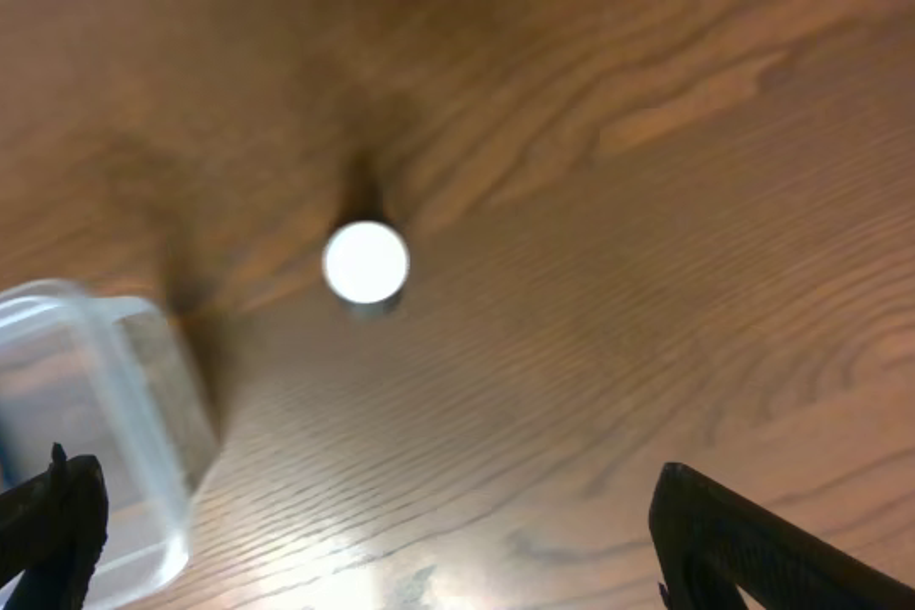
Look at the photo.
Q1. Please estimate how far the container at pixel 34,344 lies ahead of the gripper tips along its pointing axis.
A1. 197 mm

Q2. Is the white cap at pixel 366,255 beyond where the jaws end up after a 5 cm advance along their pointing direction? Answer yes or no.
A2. Yes

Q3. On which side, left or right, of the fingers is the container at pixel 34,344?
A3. Left

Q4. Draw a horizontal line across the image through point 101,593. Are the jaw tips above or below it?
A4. Above

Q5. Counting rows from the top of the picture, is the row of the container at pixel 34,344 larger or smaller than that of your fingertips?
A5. Smaller

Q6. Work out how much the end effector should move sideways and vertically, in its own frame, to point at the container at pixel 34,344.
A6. Left: 195 mm, down: 78 mm

